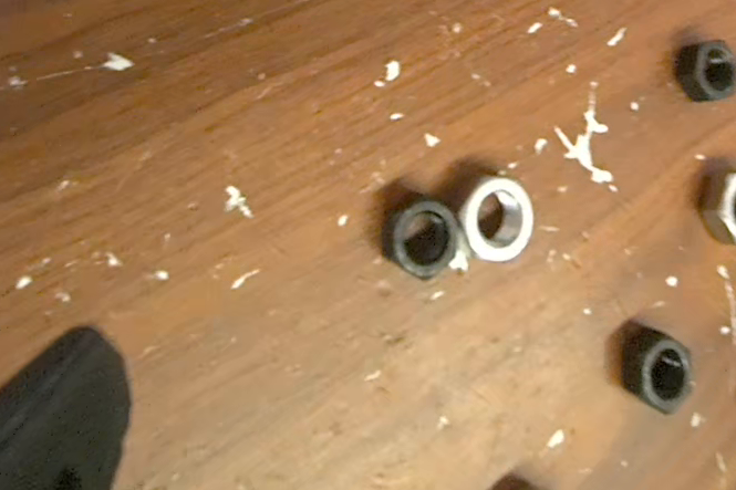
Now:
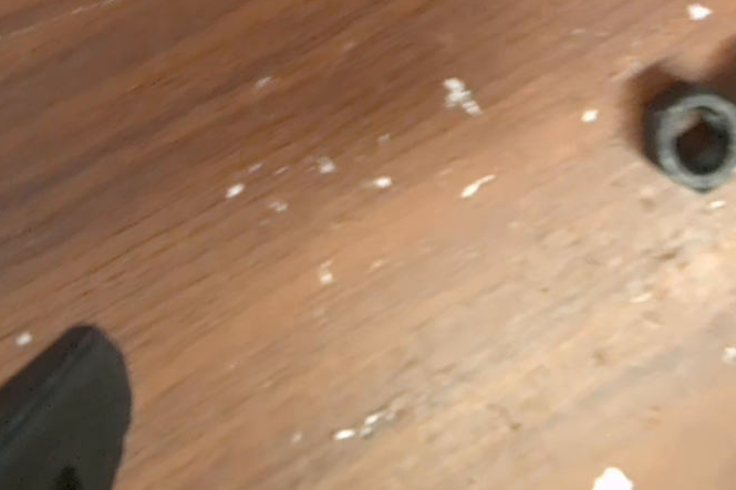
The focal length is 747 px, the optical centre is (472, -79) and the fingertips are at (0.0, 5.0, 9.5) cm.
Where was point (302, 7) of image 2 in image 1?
[108, 121]
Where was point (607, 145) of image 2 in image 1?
[355, 244]
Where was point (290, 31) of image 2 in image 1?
[95, 141]
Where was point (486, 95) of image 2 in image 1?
[259, 201]
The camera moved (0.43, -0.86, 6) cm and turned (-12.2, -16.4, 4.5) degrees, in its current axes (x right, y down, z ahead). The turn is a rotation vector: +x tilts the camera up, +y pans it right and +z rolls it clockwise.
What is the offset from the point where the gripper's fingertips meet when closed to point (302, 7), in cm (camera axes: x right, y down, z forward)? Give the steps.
In image 1: (108, 121)
Lens distortion: small
With the camera's turn undone = (108, 121) rotated by (12.2, 16.4, -4.5) degrees = (362, -36)
Shift in x = 362 - 302 = 60 px
Pixels from centre = 362 - 472 = -110 px
Depth = (focal length * move right - pixels from centre * move ahead) / shift = (747 * 0.43 - (-110) * 6) / 60 = (321.21 - (-660)) / 60 = 981.21 / 60 = 16.4 cm
Right of the camera: about -3.7 cm
Down from the camera: about 1.7 cm
Offset = (right, down, depth) - fingertips = (-3.7, 1.7, 16.4) - (0.0, 5.0, 9.5) = (-3.7, -3.3, 6.9) cm
Would closing now pinch that exact spot? no
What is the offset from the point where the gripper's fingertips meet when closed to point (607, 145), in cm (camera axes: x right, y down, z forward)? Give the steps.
In image 1: (355, 244)
Lens distortion: small, but non-square pixels can throw off triangulation
Estimated depth: about 17.8 cm
Right of the camera: about 3.2 cm
Down from the camera: about 4.9 cm
Offset = (right, down, depth) - fingertips = (3.2, 4.9, 17.8) - (0.0, 5.0, 9.5) = (3.2, -0.1, 8.3) cm
Would closing now pinch that exact spot? no
